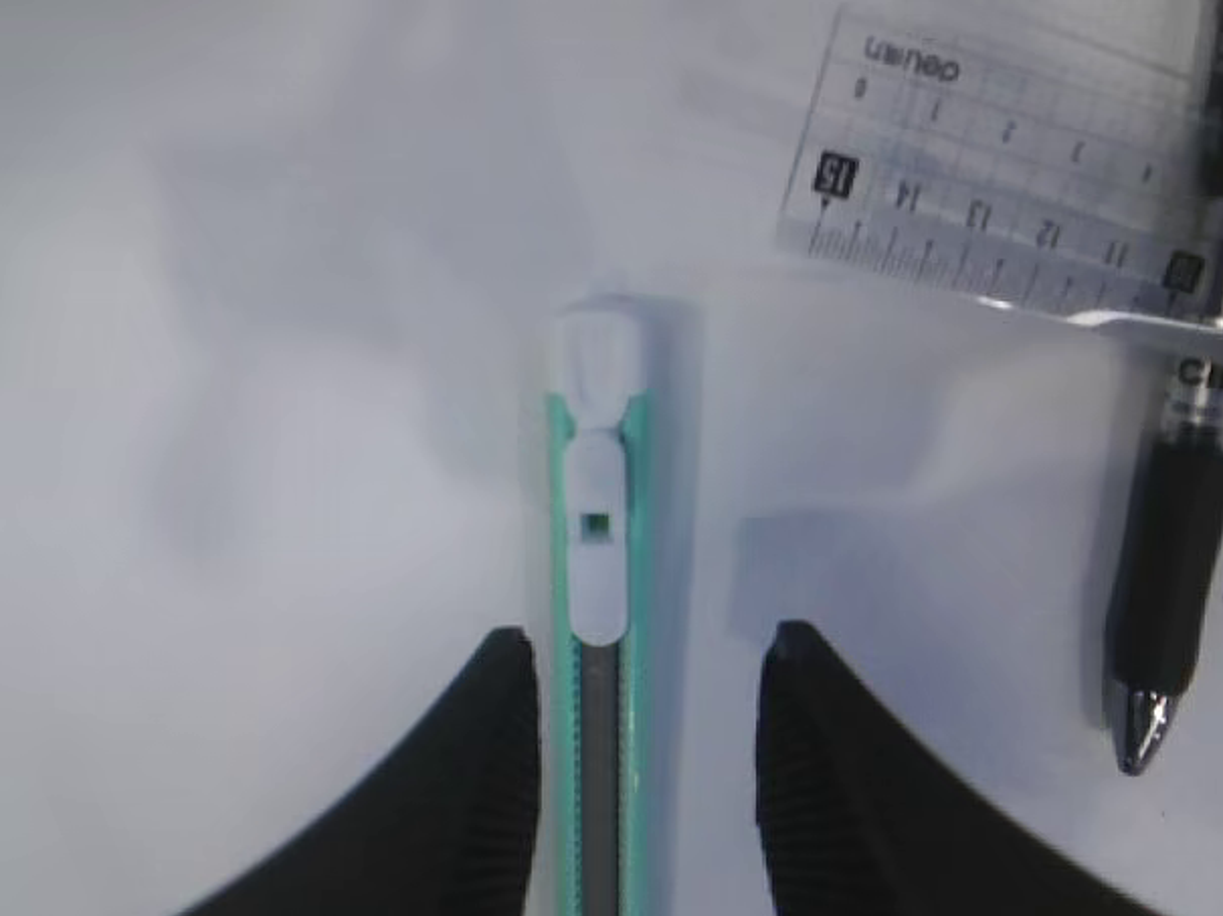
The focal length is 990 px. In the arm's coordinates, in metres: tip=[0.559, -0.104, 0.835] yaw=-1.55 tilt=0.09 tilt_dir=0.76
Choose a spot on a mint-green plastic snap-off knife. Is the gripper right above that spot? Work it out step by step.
Mint-green plastic snap-off knife: at (599, 413)
Going straight down, the gripper lands at: (649, 541)
Offset right in the image ≈ -0.008 m
Offset up in the image ≈ 0.020 m
Image right, in the arm's axes = (cos(yaw), sin(yaw)) = (cos(-1.55), sin(-1.55)) = (0.021, -1.000)
Image up, in the arm's axes = (-sin(yaw), cos(yaw)) = (1.000, 0.021)
Move = offset right × image right + offset up × image up = -0.008 × (0.021, -1.000) + 0.020 × (1.000, 0.021) = (0.020, 0.008) m
Goal = tip + move = (0.559, -0.104) + (0.020, 0.008) = (0.579, -0.096) m
Length of the move = √(0.020² + 0.008²) = 0.022 m
Lined up (within 0.02 m)? 0.022 ≥ 0.02, so no
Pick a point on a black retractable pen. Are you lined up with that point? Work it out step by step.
Black retractable pen: at (1179, 510)
Going straight down, the gripper lands at: (649, 541)
Offset right in the image ≈ 0.076 m
Offset up in the image ≈ 0.007 m
Image right, in the arm's axes = (cos(yaw), sin(yaw)) = (cos(-1.55), sin(-1.55)) = (0.021, -1.000)
Image up, in the arm's axes = (-sin(yaw), cos(yaw)) = (1.000, 0.021)
Move = offset right × image right + offset up × image up = 0.076 × (0.021, -1.000) + 0.007 × (1.000, 0.021) = (0.009, -0.076) m
Goal = tip + move = (0.559, -0.104) + (0.009, -0.076) = (0.568, -0.180) m
Length of the move = √(0.009² + (-0.076)²) = 0.077 m
Lined up (within 0.02 m)? 0.077 ≥ 0.02, so no
